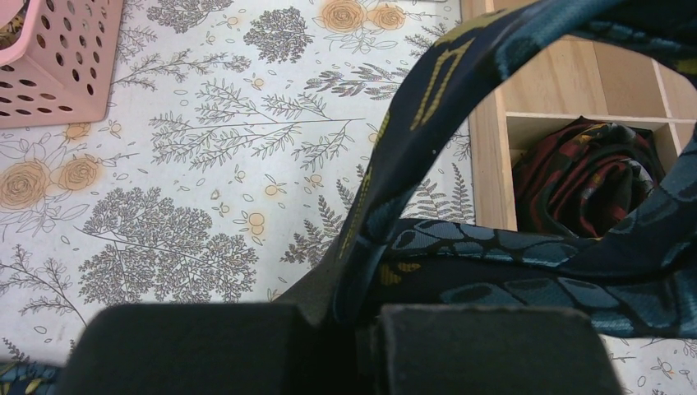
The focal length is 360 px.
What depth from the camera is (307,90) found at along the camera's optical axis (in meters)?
0.291

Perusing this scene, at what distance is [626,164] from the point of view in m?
0.190

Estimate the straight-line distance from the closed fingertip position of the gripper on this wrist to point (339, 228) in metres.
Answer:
0.104

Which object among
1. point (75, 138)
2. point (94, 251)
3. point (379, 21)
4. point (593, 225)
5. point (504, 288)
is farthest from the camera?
point (379, 21)

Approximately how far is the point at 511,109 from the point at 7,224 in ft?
1.264

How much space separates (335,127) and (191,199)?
0.395ft

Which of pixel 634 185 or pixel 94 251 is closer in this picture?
pixel 634 185

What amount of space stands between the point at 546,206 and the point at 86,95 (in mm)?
316

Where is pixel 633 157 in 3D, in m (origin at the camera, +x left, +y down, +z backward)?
(-0.158, -0.025, -0.197)

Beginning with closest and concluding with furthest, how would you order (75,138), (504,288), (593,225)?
(504,288) < (593,225) < (75,138)

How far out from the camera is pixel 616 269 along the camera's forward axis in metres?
0.098

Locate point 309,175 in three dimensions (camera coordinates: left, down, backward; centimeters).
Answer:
(3.2, -1.9, -26.7)

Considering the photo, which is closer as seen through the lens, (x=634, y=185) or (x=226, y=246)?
(x=634, y=185)

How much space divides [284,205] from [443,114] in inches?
8.23

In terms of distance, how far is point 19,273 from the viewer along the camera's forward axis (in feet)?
0.788

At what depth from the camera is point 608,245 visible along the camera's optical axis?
10.2 cm

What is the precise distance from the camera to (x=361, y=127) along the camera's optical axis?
0.281m

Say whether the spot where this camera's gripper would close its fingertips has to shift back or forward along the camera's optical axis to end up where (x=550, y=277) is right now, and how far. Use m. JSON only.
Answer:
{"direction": "back", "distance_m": 0.047}

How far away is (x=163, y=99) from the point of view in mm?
287

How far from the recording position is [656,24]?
63 millimetres

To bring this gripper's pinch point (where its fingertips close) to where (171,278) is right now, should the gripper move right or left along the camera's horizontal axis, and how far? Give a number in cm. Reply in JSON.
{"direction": "left", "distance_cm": 12.2}

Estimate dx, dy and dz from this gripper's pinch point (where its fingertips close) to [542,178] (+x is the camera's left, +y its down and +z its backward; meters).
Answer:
(-0.111, -0.031, -0.056)

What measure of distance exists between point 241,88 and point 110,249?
15.5 centimetres

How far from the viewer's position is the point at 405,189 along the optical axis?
0.217ft

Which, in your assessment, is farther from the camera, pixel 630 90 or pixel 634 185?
pixel 630 90

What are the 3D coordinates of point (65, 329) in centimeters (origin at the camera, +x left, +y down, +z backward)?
(18.7, 8.3, -22.9)

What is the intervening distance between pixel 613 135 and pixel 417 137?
19.9cm
